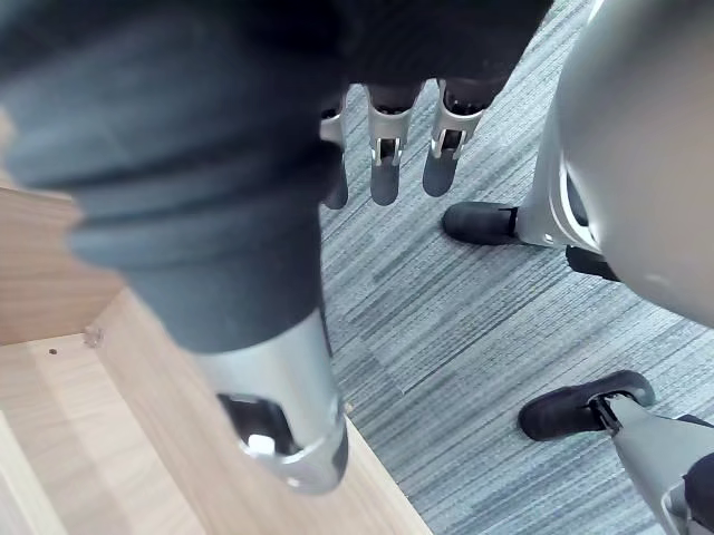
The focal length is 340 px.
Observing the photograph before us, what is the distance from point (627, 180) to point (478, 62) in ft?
0.28

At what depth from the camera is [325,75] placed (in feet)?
0.16

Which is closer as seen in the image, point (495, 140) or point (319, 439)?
point (319, 439)

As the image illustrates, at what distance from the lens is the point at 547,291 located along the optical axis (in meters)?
0.54

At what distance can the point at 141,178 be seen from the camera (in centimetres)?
4.2

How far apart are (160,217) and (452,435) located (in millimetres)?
646

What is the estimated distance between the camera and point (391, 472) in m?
0.62

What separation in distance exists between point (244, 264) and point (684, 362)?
0.68 metres

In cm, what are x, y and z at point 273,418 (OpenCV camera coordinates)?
(-1.4, 2.6, 6.4)

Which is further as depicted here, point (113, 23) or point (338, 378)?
point (338, 378)

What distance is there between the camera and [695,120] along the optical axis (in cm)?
9.0

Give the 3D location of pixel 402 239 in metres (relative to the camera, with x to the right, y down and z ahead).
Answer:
(0.100, -0.074, 0.608)

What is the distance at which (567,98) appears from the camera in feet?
0.47

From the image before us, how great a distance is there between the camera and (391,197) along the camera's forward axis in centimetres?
20.5

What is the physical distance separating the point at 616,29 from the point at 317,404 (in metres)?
0.15

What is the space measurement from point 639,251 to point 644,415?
16.56 inches

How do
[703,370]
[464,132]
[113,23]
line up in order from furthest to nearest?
1. [703,370]
2. [464,132]
3. [113,23]

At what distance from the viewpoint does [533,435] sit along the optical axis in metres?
0.54

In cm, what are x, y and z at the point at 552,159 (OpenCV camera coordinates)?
(13.8, -8.1, 22.6)

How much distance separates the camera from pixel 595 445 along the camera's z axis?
52.4 cm

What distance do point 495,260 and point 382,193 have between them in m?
0.43

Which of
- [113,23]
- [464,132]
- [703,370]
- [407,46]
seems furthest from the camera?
[703,370]

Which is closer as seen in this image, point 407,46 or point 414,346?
point 407,46
